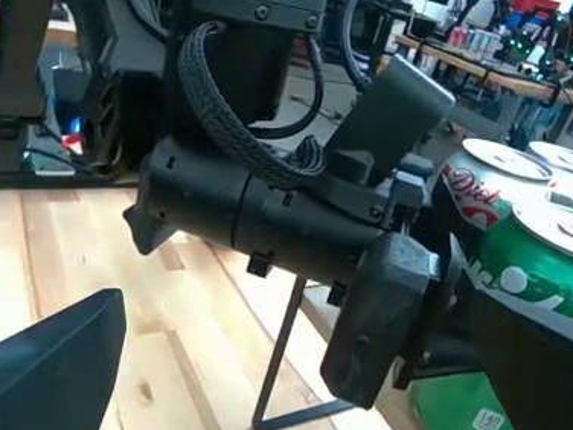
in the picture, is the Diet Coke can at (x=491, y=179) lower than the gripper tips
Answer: no
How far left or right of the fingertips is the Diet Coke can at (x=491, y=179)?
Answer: right 11.4 cm
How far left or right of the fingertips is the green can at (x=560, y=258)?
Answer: right 10.3 cm
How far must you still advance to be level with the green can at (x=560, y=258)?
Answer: 7.7 cm
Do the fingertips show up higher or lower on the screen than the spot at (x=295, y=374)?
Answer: higher
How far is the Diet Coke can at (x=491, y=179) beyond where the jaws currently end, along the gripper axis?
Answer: 16.9 cm
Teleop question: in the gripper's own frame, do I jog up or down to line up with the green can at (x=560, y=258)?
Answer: down
